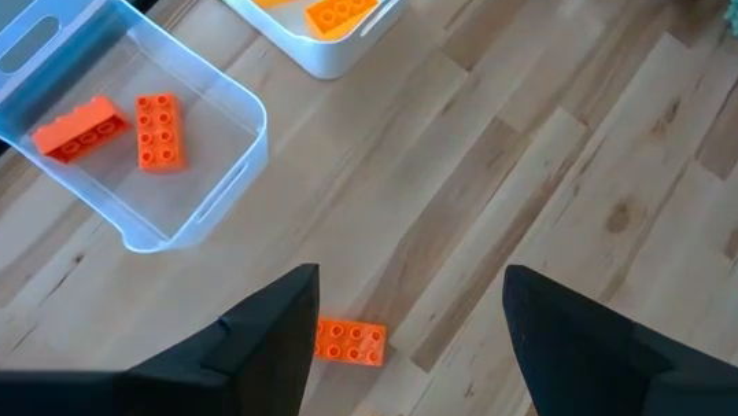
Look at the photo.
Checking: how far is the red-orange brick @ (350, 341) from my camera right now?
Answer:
35.5 cm
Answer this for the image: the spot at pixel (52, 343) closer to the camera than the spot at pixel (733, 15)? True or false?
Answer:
true
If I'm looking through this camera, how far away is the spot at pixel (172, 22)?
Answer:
41.5 cm
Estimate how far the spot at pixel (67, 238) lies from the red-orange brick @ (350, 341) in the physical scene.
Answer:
25.1 cm
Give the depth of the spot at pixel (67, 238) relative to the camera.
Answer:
37.4 cm
